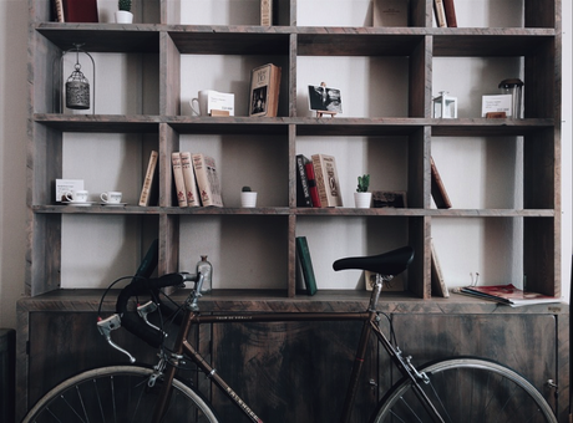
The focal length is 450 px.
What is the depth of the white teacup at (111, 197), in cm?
206.8
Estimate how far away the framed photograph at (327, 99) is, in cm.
210.2
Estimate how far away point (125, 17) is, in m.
2.068
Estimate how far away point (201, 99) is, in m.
2.101
